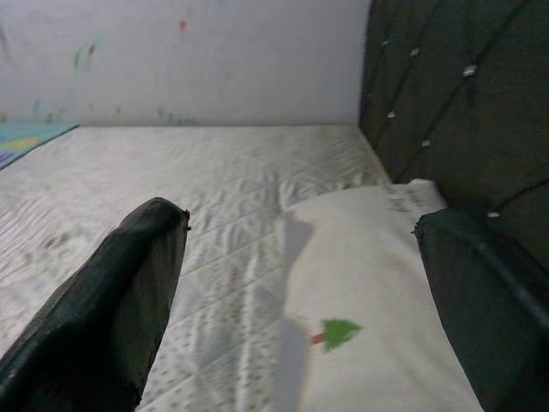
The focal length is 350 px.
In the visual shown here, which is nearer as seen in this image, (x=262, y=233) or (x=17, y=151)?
(x=262, y=233)

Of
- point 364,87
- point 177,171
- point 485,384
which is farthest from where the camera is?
point 364,87

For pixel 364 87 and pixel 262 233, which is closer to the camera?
pixel 262 233

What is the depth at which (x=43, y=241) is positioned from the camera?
769mm

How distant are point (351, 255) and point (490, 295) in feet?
1.321

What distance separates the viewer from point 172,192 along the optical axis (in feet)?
3.121

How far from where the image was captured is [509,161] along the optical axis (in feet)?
1.563

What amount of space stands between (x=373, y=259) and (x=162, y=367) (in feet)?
1.095

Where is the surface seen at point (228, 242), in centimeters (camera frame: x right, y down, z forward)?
(-10.1, 8.4, 75.7)

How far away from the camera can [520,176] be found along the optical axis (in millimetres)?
455

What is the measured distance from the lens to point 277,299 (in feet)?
2.025

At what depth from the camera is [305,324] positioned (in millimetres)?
416

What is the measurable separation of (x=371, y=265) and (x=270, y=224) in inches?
15.74

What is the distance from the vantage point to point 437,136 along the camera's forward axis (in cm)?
69.0

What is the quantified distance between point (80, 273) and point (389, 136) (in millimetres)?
1005

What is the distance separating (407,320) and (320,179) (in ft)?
2.181

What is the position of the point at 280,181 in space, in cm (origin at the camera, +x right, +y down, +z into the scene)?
(1.3, -6.3, 100.3)

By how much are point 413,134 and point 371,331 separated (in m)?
0.571

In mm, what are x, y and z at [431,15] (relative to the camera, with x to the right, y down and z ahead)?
(322, -390, 721)

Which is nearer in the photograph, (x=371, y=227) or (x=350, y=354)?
(x=350, y=354)

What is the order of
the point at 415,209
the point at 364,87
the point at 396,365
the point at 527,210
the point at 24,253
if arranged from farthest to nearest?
1. the point at 364,87
2. the point at 24,253
3. the point at 415,209
4. the point at 527,210
5. the point at 396,365

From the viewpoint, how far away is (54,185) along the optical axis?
3.300 feet

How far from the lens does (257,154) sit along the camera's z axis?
116.6 centimetres
